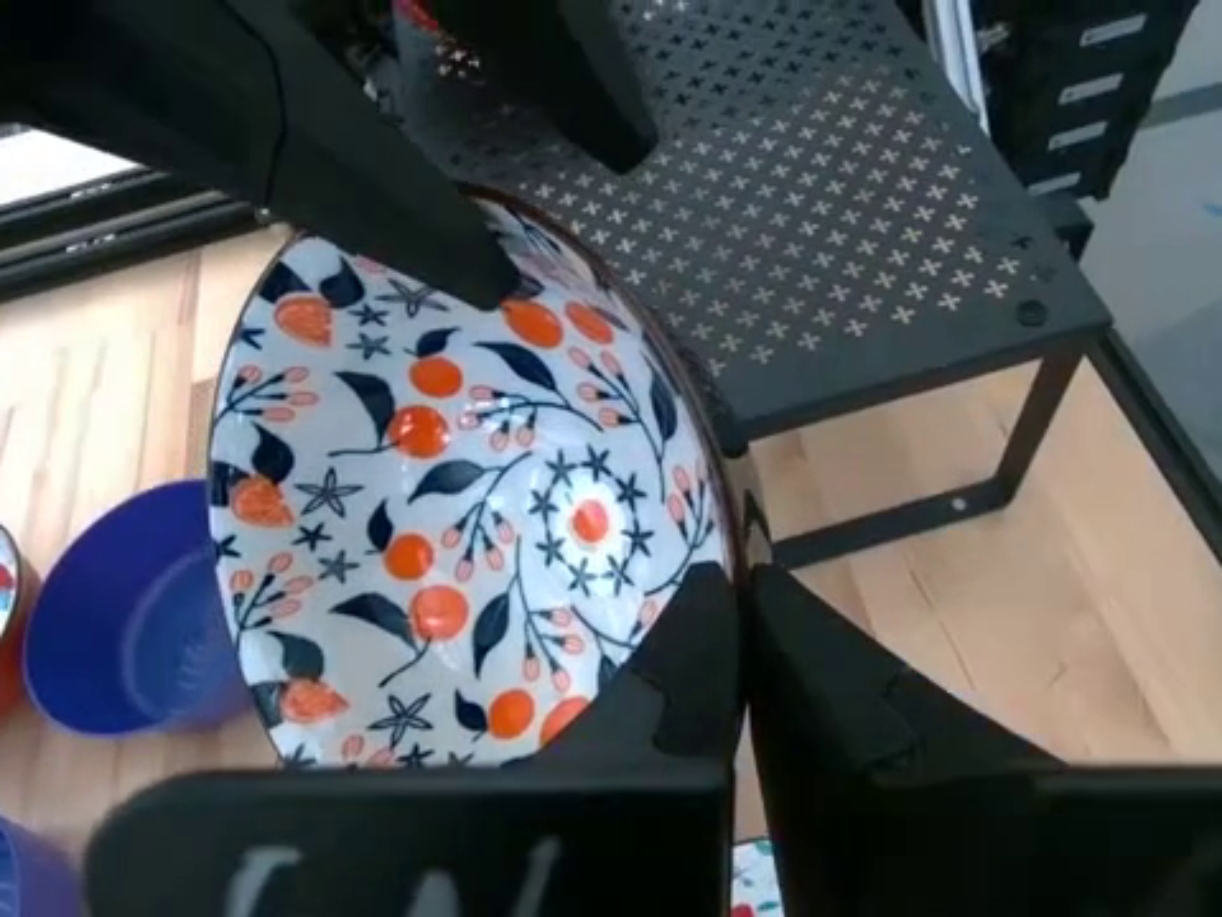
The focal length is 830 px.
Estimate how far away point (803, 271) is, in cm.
28.5
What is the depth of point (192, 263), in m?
0.53
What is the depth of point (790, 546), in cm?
38.1
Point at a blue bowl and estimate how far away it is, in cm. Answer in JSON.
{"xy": [128, 650], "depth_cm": 39.6}
